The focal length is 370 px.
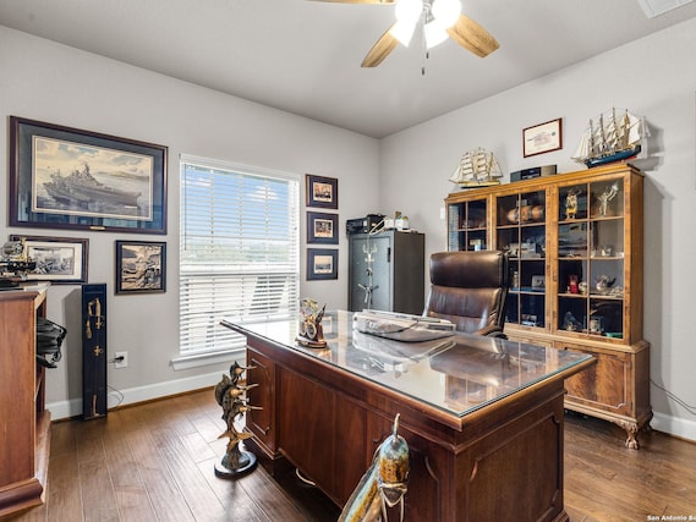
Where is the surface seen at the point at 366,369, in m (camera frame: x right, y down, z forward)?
(0.07, 0.38, 1.28)

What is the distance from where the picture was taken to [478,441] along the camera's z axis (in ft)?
3.56

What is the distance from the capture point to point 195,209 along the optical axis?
11.2 ft

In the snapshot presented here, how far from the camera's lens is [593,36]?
2546 mm

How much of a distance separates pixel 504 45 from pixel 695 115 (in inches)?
52.8

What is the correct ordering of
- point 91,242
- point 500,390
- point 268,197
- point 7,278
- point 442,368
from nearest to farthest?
point 500,390 < point 442,368 < point 7,278 < point 91,242 < point 268,197

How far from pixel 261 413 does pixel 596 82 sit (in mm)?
3395

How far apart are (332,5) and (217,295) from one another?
2564 millimetres

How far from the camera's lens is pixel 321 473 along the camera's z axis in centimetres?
163

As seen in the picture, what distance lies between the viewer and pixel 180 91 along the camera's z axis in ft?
10.9

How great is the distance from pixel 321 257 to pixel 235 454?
244 centimetres

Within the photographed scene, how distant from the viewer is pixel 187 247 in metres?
3.40

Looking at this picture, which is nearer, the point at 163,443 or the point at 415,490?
the point at 415,490

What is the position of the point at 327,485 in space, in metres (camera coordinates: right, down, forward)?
(-0.09, 0.98, 1.60)

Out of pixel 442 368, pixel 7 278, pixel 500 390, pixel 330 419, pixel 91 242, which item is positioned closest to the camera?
pixel 500 390

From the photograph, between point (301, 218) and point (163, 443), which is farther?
point (301, 218)

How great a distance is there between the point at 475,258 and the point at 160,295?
2605 mm

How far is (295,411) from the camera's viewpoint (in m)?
1.81

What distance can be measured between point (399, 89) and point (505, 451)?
3.13m

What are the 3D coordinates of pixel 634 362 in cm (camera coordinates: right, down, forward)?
(185, 66, 231)

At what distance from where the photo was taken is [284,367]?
188 centimetres

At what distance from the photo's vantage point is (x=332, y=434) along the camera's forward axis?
156 cm

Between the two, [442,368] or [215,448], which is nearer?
[442,368]
